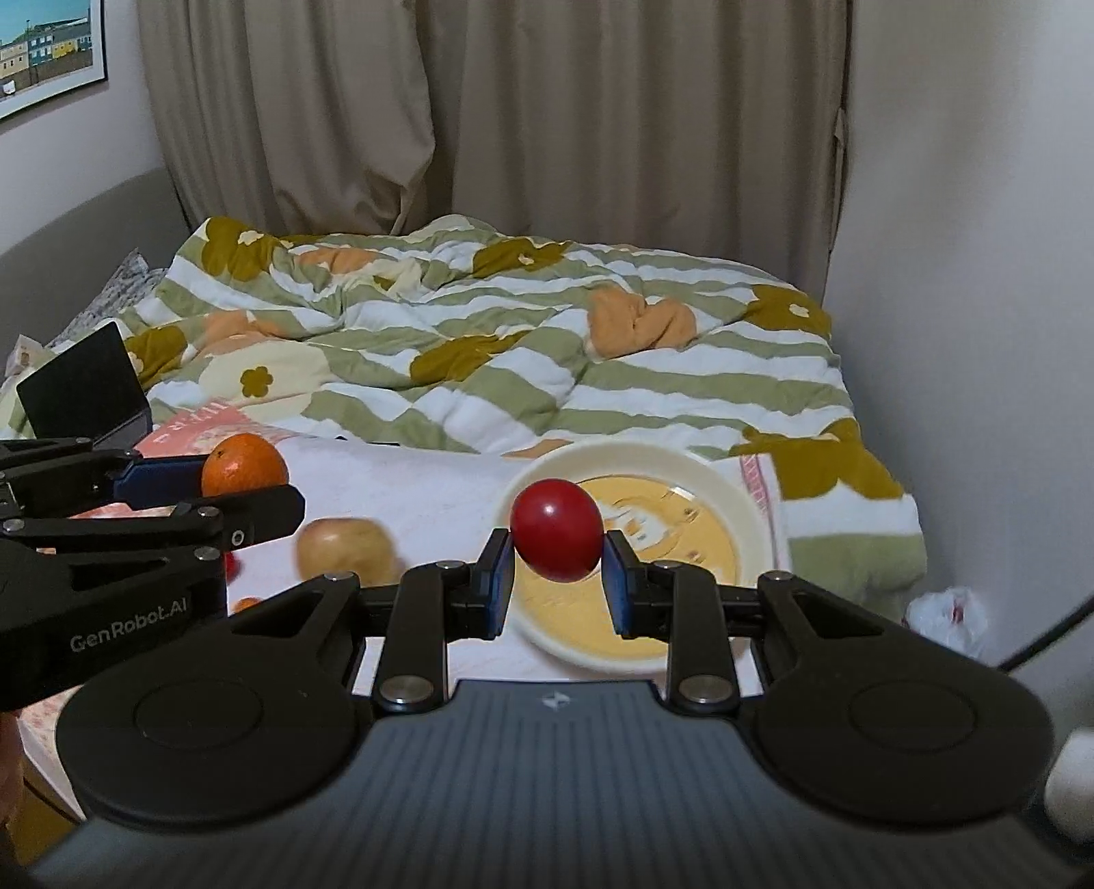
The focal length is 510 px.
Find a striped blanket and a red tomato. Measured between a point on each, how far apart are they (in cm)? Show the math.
Striped blanket: at (548, 370), depth ≈ 82.0 cm
Red tomato: at (558, 528), depth ≈ 13.4 cm
Difference in the image plane ≈ 11.1 cm
Depth difference = 82.0 - 13.4 = 68.6 cm
Distance = √(difference in the image plane² + depth difference²) = √(11.1² + 68.6²) = 69.5 cm
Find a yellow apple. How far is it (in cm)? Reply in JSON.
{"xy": [346, 548], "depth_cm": 29.8}
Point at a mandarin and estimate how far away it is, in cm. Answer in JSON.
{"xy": [243, 466], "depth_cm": 15.1}
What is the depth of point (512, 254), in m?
1.232
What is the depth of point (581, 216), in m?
1.410
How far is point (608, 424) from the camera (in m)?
0.766
